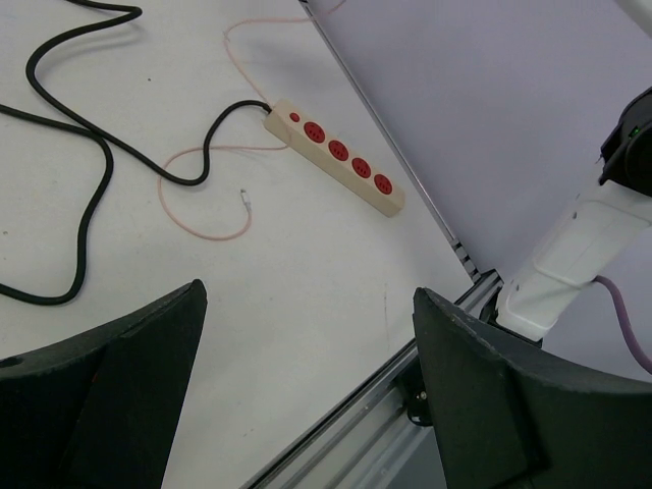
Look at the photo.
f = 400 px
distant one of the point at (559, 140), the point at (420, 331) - the point at (559, 140)
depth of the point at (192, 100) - 507 millimeters
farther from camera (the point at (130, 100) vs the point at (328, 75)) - the point at (328, 75)
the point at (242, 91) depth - 573 millimeters
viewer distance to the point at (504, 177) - 711 millimeters
